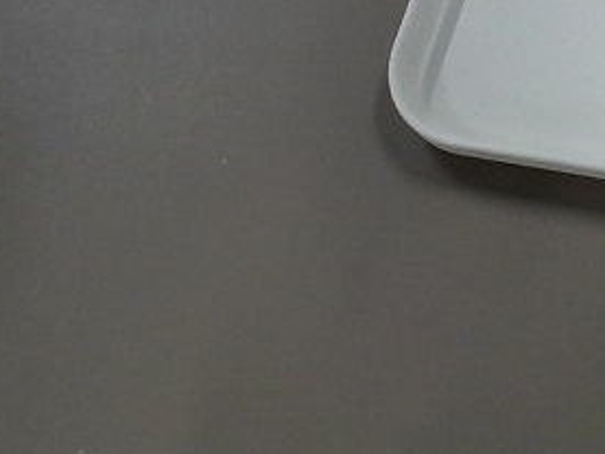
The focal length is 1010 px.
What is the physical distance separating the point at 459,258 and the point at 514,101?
0.059 m

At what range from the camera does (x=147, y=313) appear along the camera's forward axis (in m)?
0.364

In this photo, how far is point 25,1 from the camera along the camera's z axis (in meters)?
0.448

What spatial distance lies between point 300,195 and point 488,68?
0.259 feet

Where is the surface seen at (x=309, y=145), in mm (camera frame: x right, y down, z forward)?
(3, -29, 370)

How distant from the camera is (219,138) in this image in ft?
1.262

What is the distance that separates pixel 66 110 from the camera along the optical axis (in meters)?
0.416

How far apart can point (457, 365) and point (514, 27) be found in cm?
12.4

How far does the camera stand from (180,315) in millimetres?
359

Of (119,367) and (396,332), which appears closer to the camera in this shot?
(396,332)

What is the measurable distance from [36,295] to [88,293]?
0.073 ft

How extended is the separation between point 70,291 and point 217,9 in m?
0.124

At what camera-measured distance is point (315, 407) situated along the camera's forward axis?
327mm

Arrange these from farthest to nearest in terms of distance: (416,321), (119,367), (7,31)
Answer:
(7,31), (119,367), (416,321)

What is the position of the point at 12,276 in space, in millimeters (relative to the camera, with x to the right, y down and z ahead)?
(-109, 19, 392)

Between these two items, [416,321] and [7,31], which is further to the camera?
[7,31]

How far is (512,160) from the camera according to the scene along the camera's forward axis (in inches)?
13.05

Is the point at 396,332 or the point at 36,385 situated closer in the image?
the point at 396,332

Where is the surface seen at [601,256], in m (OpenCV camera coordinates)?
(0.095, 0.009, 0.315)

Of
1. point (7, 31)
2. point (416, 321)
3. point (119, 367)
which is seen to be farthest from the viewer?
point (7, 31)

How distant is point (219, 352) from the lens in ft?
1.140

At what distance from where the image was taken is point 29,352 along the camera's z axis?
0.375m

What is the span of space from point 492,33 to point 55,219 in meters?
0.176
